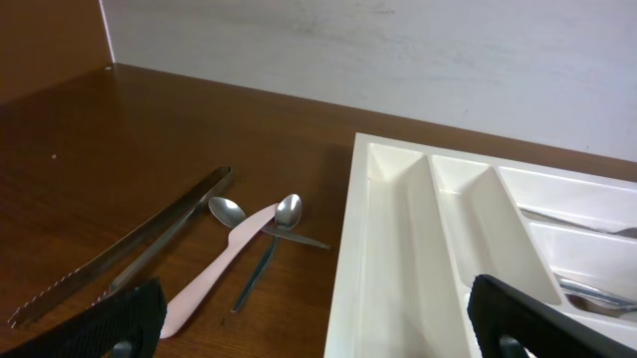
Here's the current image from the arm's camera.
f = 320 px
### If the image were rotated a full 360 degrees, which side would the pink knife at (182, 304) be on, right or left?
Left.

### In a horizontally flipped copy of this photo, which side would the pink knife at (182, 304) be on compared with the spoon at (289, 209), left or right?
Right.

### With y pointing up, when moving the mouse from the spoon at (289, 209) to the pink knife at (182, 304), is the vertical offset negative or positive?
Negative.

